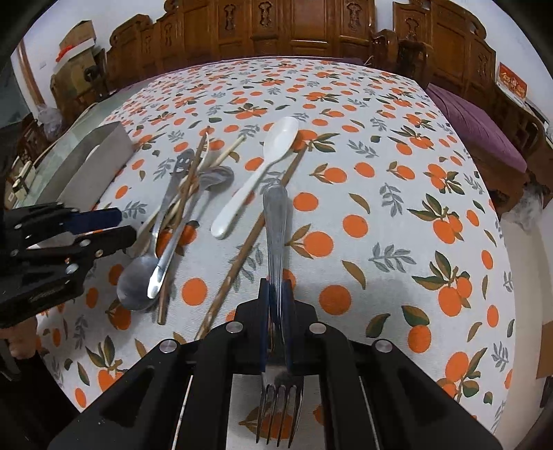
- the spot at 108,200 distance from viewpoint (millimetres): 206
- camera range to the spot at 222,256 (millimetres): 155
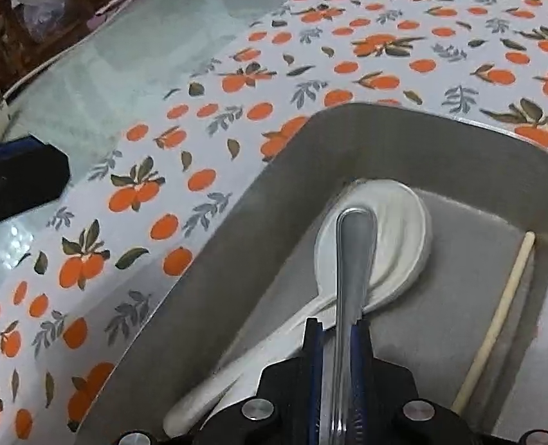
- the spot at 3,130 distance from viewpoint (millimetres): 535
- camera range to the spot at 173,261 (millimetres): 231
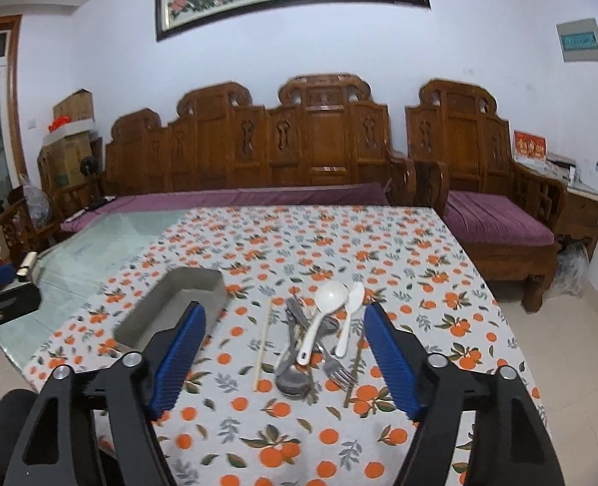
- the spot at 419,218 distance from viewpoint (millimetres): 738
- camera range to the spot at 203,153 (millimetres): 1537
